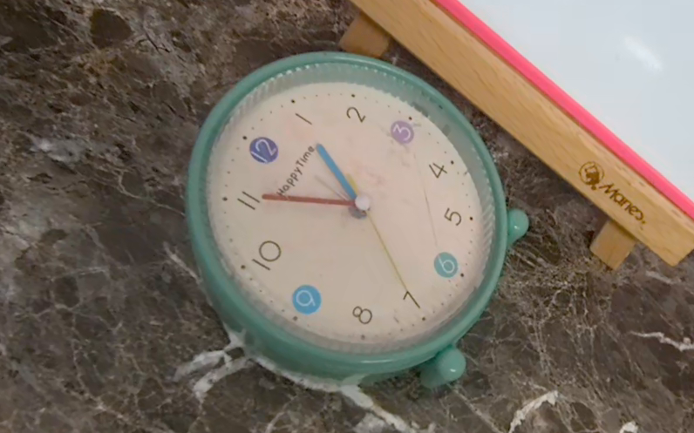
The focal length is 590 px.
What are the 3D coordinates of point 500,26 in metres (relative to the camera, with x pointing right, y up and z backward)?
(0.064, 0.073, -0.246)

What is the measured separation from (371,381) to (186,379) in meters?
0.068

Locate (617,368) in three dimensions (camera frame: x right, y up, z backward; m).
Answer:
(0.133, -0.069, -0.263)

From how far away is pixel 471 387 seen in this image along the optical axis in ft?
0.815

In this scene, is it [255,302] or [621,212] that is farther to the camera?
[621,212]

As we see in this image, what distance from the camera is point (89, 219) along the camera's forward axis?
9.94 inches

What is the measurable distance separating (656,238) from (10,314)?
250 mm

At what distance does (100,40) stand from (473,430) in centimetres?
21.8

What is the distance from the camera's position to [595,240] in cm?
28.0

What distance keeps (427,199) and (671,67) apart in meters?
0.109

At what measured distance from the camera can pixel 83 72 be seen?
0.906 ft

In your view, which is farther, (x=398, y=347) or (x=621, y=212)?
(x=621, y=212)

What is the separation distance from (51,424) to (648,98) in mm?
247

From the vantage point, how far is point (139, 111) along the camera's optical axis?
0.274m

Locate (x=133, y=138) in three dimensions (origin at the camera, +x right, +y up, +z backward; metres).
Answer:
(-0.081, 0.027, -0.269)

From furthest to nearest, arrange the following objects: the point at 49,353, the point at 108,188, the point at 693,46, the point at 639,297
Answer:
1. the point at 639,297
2. the point at 108,188
3. the point at 49,353
4. the point at 693,46

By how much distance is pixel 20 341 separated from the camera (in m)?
0.231

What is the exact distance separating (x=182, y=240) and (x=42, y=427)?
7.8 centimetres

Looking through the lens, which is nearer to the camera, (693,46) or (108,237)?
(693,46)

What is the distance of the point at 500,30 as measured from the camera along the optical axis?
9.69 inches

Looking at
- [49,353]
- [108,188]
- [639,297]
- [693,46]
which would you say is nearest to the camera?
[693,46]

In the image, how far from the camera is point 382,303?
22.5 cm

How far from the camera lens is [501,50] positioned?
9.78 inches
